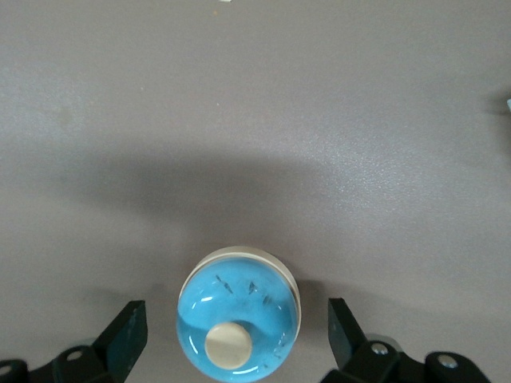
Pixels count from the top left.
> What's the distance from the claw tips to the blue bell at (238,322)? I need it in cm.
Approx. 3.2 centimetres.
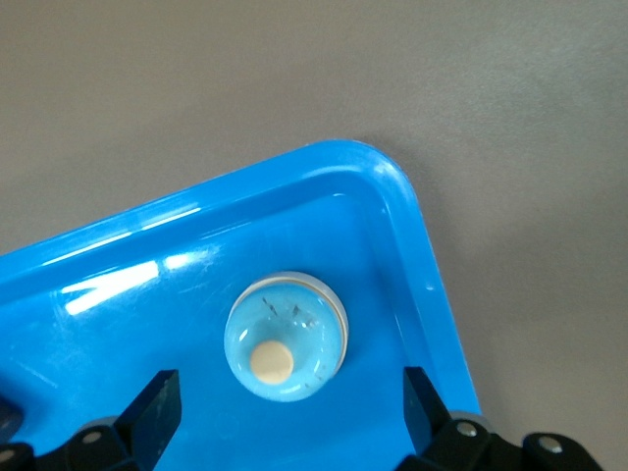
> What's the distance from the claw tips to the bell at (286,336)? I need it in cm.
Approx. 1.8 centimetres.
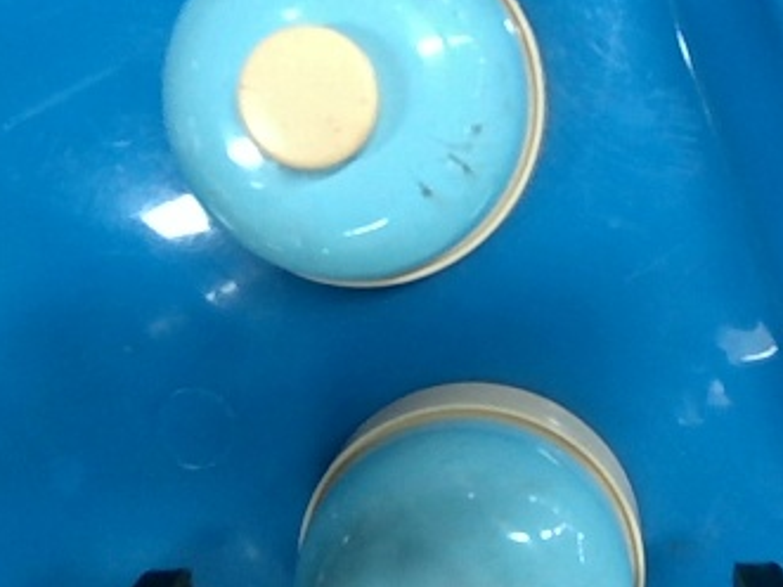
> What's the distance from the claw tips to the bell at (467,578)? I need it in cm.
Approx. 2.4 centimetres.
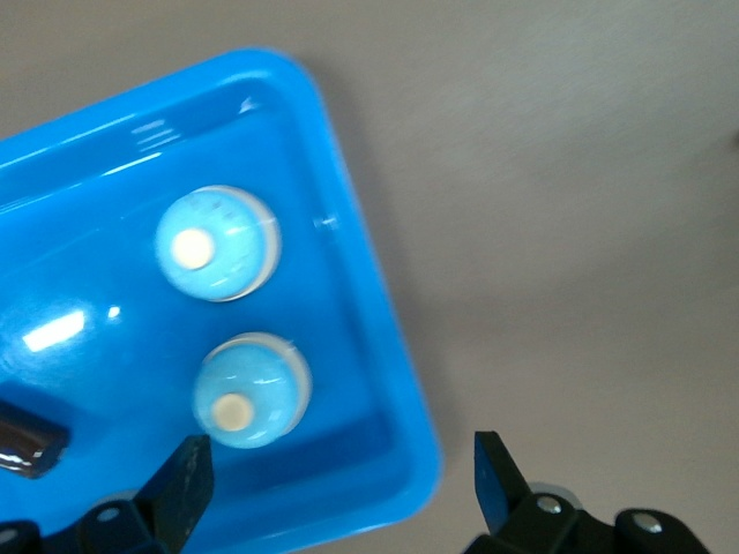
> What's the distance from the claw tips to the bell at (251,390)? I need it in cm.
Approx. 8.8 centimetres.
